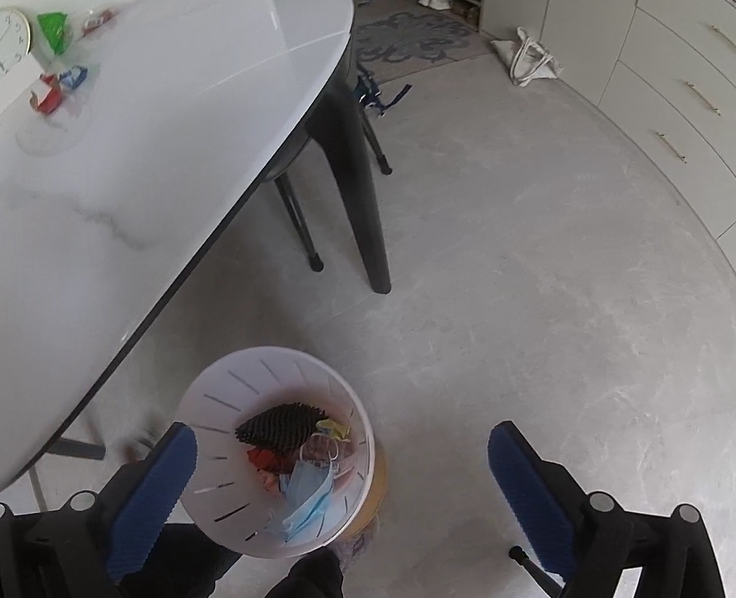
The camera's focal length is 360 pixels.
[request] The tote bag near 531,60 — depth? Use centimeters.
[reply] 130
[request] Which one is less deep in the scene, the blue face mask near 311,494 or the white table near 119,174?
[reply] white table
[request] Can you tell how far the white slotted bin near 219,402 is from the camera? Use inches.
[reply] 18
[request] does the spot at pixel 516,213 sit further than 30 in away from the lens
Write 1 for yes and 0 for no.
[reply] 1
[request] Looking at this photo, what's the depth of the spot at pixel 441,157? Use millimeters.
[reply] 1171
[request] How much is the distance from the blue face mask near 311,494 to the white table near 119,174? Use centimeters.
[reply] 46
